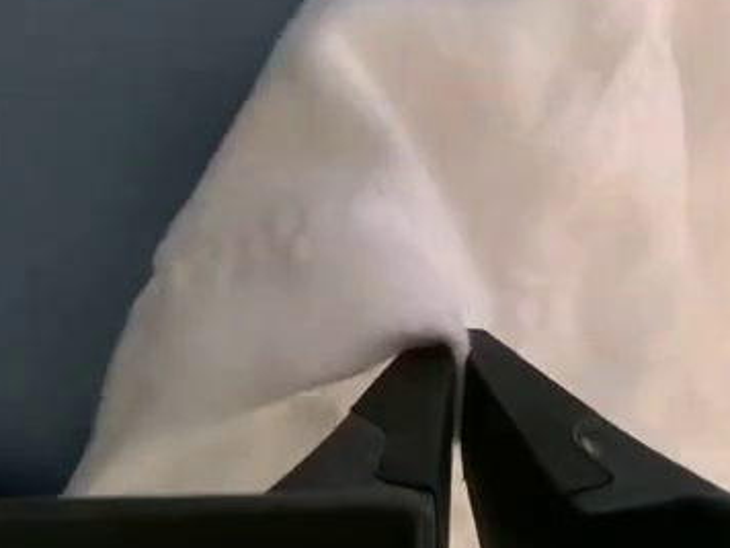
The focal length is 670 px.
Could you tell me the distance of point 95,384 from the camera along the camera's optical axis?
0.183 meters

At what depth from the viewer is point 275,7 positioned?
15.6 centimetres

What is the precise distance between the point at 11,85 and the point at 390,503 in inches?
5.80

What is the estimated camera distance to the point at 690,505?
0.037m

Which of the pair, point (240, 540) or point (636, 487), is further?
point (636, 487)

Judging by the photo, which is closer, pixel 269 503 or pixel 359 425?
pixel 269 503

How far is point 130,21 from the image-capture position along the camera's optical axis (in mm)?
149

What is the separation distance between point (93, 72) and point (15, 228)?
0.042m

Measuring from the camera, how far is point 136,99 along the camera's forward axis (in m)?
0.156

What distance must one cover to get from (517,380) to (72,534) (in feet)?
0.193

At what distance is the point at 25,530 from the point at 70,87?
136 millimetres

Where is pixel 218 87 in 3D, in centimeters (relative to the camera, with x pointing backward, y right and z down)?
(-16.0, -3.5, -4.5)

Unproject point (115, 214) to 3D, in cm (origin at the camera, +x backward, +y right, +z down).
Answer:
(-16.6, -6.1, -1.5)

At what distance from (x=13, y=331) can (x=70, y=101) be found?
61 mm

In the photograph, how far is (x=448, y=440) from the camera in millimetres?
73

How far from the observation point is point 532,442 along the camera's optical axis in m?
0.068

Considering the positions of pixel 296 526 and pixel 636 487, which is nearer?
pixel 296 526

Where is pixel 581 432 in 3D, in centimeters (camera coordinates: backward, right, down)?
(-7.0, 2.3, 1.7)

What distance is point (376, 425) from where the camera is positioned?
0.073 metres

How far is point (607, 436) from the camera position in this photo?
69 millimetres

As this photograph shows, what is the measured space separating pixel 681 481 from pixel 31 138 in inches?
5.88
